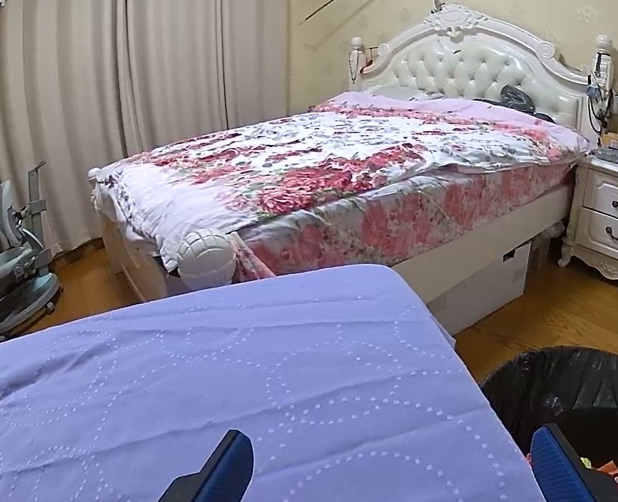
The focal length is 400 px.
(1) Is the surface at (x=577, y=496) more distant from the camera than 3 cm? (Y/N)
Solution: Y
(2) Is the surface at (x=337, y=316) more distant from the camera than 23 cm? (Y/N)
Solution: Y
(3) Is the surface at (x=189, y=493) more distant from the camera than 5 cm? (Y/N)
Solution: Y
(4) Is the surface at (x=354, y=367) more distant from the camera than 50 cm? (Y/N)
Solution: N
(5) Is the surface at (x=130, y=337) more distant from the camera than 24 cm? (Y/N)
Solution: Y
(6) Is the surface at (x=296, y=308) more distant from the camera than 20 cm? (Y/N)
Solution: Y
